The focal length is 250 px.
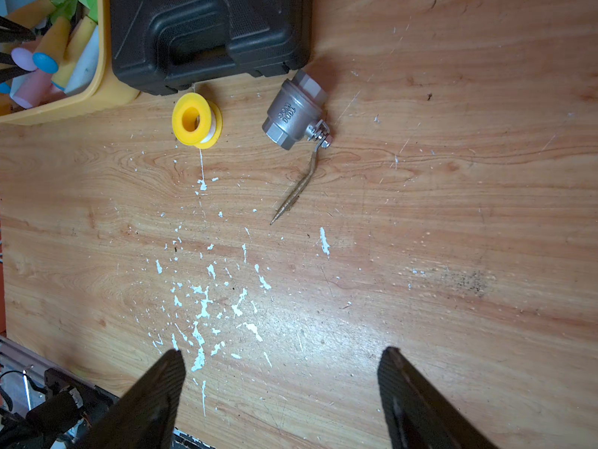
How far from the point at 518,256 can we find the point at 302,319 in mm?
209

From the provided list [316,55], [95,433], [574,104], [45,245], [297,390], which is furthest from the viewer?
[45,245]

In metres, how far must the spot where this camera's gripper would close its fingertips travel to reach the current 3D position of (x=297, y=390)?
0.249

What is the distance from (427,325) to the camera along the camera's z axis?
0.253 metres

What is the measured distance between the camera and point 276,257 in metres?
0.300

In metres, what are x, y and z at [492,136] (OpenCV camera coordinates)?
(0.163, -0.070, 0.224)

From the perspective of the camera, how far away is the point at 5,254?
1.699ft

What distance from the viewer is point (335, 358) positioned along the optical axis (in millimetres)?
286

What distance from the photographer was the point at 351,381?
28.2cm

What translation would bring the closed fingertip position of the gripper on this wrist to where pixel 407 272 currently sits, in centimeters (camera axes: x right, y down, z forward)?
(11.1, -0.5, 15.9)

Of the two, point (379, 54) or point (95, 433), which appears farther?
point (379, 54)

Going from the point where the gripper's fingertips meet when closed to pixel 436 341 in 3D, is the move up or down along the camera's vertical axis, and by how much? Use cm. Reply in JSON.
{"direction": "down", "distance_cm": 5.5}

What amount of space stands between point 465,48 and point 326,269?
0.743ft

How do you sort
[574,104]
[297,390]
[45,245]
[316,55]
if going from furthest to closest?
[45,245] → [297,390] → [316,55] → [574,104]

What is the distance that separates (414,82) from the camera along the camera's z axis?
0.784 feet

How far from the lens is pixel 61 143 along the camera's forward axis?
1.386ft

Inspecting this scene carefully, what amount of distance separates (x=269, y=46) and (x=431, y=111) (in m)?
0.157

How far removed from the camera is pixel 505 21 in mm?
215

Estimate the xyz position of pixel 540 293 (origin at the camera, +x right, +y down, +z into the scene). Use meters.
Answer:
(0.199, 0.053, 0.224)

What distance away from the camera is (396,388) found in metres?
0.087

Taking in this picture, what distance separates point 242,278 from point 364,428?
20.4 centimetres

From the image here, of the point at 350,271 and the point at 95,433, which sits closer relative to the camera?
the point at 95,433

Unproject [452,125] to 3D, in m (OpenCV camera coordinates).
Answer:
(0.136, -0.083, 0.233)

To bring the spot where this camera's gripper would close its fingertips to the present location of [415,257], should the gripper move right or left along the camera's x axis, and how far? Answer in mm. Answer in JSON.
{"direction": "right", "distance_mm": 117}

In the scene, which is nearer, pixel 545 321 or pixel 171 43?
pixel 545 321

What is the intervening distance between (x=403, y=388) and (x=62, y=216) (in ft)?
1.953

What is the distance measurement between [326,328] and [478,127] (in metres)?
0.231
